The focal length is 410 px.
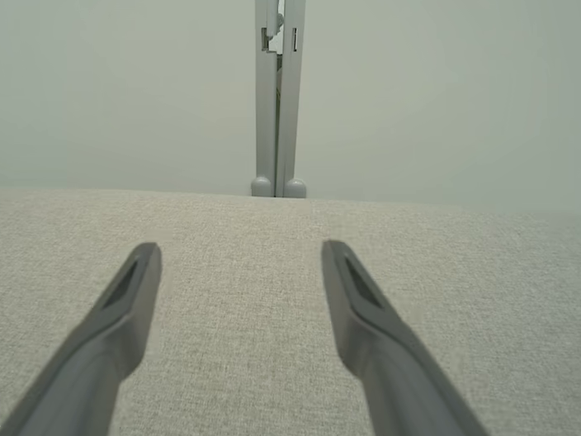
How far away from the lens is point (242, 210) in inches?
16.01

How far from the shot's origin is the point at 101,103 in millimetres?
732

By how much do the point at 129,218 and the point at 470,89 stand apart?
589 millimetres

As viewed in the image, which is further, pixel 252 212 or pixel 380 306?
pixel 252 212

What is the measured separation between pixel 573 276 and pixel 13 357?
400 millimetres

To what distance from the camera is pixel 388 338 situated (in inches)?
3.21

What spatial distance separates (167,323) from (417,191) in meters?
0.64

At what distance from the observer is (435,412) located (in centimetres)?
6.7

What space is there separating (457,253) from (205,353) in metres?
0.23

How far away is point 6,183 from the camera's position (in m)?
0.82

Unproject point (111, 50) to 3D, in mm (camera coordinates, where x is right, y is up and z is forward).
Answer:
(-318, 299, 685)

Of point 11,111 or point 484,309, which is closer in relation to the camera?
point 484,309

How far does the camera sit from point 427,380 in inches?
2.85

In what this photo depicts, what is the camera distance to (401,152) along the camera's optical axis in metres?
0.76

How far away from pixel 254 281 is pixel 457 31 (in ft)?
1.86

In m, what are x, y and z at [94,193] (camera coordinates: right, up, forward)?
(-0.221, 0.027, 0.432)

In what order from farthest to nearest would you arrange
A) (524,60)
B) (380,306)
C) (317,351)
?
(524,60), (317,351), (380,306)

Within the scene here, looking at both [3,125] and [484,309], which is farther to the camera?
[3,125]

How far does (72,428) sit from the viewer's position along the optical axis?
0.190 ft

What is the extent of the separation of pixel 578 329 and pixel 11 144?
0.94m

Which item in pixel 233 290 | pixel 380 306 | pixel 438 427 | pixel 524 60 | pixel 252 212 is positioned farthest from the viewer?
pixel 524 60

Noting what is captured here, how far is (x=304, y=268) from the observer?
319 mm

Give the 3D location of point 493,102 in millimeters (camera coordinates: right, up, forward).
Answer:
(324, 186, 715)
